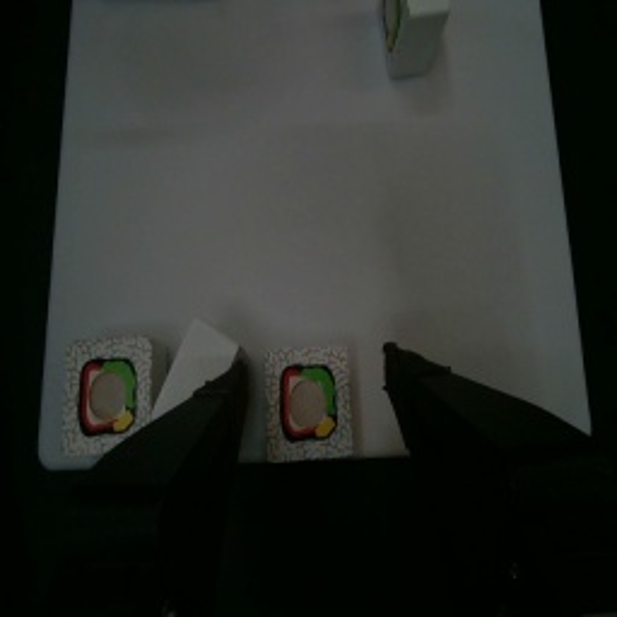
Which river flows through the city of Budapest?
The Danube
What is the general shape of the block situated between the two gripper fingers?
Rectangular, like a box
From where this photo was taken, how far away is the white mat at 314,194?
0.142 metres
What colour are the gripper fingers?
Black
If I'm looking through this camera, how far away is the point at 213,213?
0.141 metres
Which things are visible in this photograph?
Sushi-patterned blocks, a plain-looking white block, a pale board-like surface and dark gripper fingers
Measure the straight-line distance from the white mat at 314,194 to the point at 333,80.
0.037 metres
